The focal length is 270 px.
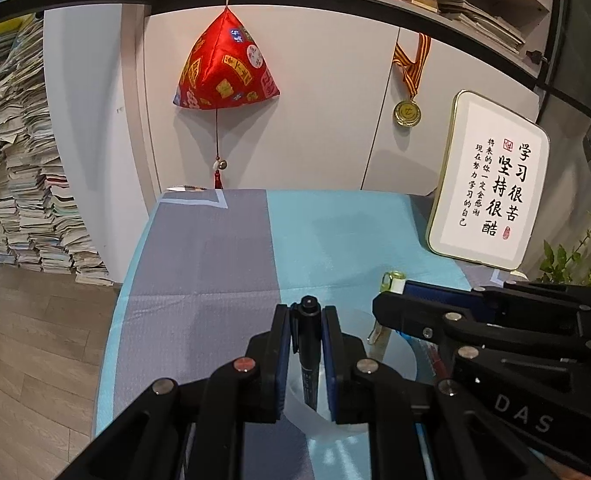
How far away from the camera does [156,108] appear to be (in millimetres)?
471

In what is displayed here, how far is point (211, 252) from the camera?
30.6cm

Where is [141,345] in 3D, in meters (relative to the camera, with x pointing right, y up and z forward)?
(-0.146, -0.098, 0.208)

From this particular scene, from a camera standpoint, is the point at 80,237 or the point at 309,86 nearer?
the point at 309,86

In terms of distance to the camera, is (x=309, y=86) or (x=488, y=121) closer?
(x=488, y=121)

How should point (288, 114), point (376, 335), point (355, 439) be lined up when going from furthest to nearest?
point (288, 114) → point (355, 439) → point (376, 335)

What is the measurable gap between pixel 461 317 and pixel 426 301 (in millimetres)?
21

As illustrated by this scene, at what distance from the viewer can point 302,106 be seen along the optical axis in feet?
1.678

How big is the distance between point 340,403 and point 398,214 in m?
0.378

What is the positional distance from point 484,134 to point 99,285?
3.887 ft

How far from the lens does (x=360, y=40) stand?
413mm

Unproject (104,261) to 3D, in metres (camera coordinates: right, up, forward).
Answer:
(-0.601, -0.061, 0.677)

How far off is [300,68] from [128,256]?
668 millimetres

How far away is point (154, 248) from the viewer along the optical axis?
11.82 inches

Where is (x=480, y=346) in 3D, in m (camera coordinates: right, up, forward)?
(0.063, -0.036, 0.070)

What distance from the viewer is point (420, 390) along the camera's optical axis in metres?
0.066

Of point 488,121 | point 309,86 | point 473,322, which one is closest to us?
point 473,322

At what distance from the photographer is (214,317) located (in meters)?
0.243

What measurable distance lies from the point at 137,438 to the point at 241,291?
0.224m

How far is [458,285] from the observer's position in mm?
300

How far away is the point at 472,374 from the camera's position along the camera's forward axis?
0.058m

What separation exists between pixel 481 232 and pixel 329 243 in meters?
0.226

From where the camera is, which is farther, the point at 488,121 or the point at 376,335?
the point at 488,121
